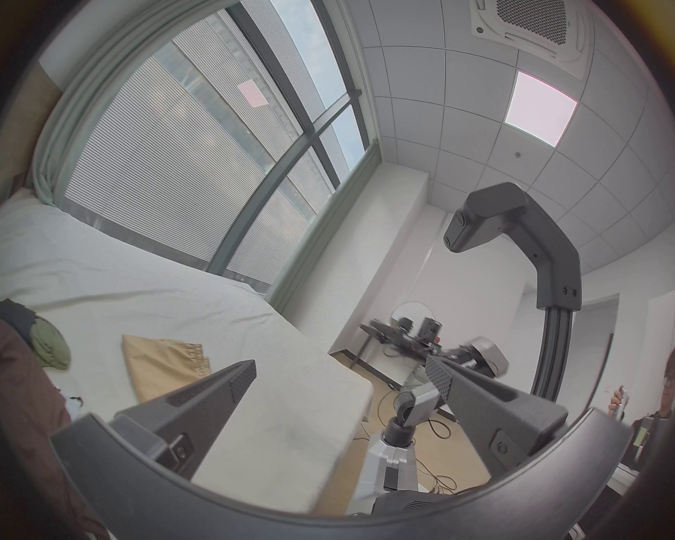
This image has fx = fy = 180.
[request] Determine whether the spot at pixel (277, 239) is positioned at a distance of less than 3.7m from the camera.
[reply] yes
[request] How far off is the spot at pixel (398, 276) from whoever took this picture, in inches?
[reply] Close to 110.0in.
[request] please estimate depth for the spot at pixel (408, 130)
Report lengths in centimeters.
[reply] Roughly 183.0cm from the viewpoint.
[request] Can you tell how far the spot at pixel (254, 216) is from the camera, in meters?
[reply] It's 1.459m away.
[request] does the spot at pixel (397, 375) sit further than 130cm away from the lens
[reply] yes
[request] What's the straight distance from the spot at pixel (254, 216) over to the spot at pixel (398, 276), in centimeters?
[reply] About 222.0cm, straight-line.
